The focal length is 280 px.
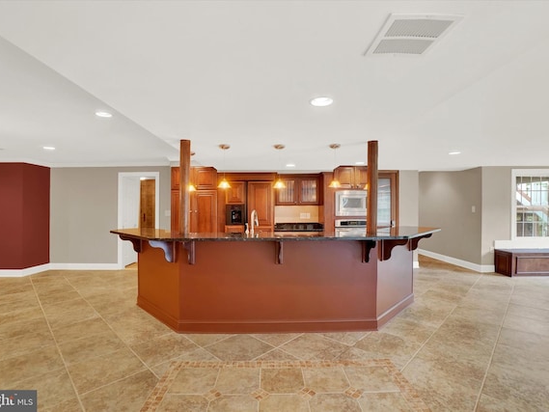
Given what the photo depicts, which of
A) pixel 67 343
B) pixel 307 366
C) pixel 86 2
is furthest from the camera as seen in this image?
pixel 67 343

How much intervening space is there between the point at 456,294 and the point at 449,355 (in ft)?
7.10

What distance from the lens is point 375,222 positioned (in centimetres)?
327

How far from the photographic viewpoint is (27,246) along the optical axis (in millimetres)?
5543

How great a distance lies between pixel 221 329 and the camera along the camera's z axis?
9.82 feet

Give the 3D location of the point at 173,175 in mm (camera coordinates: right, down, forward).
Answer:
(-2039, -623, 5585)

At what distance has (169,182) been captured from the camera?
588 centimetres

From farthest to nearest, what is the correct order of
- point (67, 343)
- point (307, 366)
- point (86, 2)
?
point (67, 343) → point (307, 366) → point (86, 2)

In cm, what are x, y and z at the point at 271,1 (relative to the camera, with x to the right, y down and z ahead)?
(-1, -85, 115)

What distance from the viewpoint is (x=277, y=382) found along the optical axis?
6.95 ft

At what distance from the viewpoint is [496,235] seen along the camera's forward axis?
5739 mm

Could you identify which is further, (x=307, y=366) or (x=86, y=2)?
(x=307, y=366)

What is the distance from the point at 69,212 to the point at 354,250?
6.11 m

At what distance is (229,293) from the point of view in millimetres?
3016

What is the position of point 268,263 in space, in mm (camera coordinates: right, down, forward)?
(-61, 634, 3015)

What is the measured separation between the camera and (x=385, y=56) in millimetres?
1538

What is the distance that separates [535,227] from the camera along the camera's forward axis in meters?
5.84

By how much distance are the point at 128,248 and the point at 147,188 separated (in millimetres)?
1970

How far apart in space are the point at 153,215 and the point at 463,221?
25.6ft

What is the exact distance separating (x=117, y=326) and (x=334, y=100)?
3.32 m

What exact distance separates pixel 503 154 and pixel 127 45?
5725 millimetres

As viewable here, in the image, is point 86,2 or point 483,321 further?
point 483,321

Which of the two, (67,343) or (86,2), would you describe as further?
(67,343)
